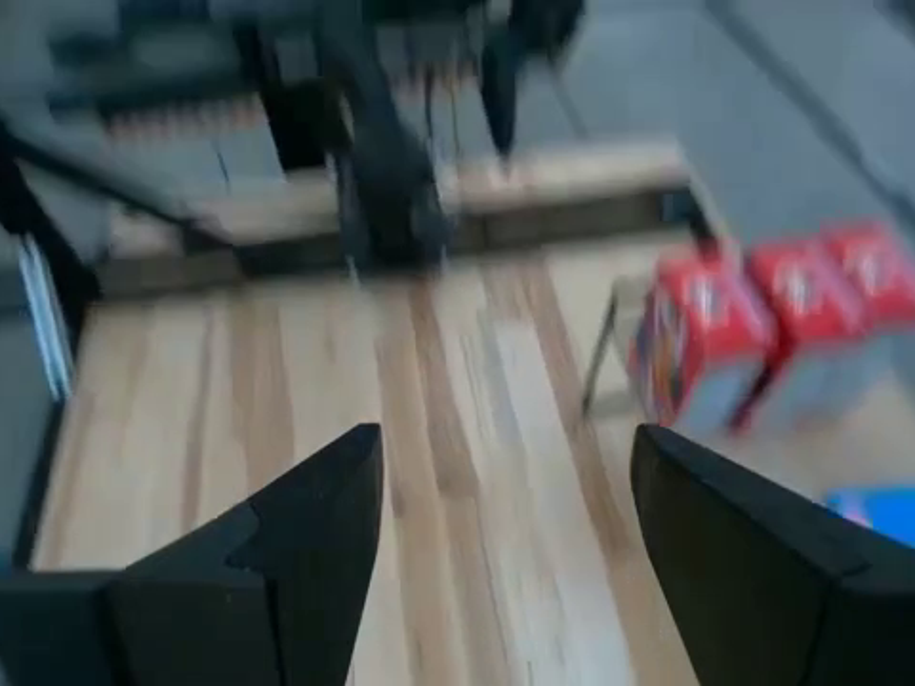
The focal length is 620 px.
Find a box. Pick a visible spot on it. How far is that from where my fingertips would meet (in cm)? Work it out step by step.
Where the fingertips would meet: pixel (512, 451), depth: about 10.9 cm
Box: pixel (698, 353), depth: about 35.2 cm
Forward = object depth - fingertip depth = 35.2 - 10.9 = 24.3 cm
Right of the fingertips: about 13.0 cm
Down from the fingertips: about -1.5 cm
Straight-line distance = sqrt(forward^2 + right^2 + down^2) = sqrt(24.3^2 + 13.0^2 + (-1.5)^2) = 27.6 cm
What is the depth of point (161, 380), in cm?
65.3
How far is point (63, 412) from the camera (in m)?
0.631
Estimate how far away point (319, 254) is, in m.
0.730
